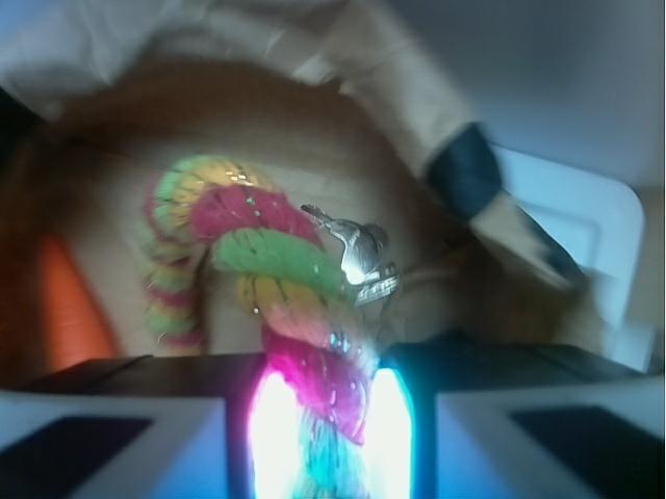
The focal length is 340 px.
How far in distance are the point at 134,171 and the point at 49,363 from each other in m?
0.109

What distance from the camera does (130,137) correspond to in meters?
0.172

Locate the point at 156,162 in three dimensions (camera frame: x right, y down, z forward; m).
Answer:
(-0.084, -0.048, 0.176)

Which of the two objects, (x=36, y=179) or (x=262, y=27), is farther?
(x=36, y=179)

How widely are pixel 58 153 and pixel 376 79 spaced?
0.176m

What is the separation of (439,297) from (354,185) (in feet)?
0.257

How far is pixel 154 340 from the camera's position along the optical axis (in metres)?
0.177

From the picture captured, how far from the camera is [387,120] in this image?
0.300 feet

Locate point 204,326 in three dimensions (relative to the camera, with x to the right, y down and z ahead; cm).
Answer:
(-5.9, 3.8, 18.1)

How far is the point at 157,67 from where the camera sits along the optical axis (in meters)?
0.088

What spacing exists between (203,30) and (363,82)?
4.4 cm

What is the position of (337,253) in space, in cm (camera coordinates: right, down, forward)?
(1.1, -0.1, 18.6)

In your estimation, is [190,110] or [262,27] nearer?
[262,27]

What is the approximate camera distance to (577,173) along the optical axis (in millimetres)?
196

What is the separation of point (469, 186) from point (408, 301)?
0.371 feet

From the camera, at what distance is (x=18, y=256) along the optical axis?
16.7 cm

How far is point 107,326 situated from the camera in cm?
17.7

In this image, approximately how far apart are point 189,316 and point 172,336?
14 mm

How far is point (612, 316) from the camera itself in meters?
0.195

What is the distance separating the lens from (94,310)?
0.172 m

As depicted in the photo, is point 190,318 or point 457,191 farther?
point 190,318
